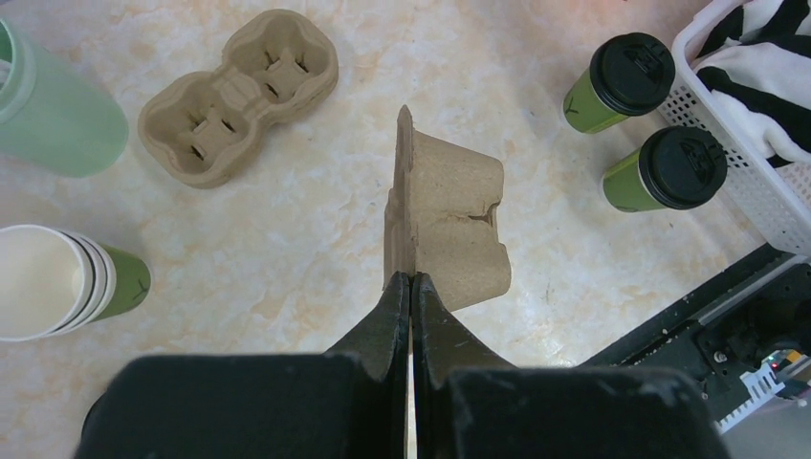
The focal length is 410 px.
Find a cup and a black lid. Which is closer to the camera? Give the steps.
Cup: at (63, 121), depth ≈ 38.3 cm
Black lid: at (632, 72), depth ≈ 43.2 cm
Depths: 38.3 < 43.2
Answer: cup
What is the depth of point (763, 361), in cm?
53.0
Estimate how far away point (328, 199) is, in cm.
49.3
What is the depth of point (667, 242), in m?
0.54
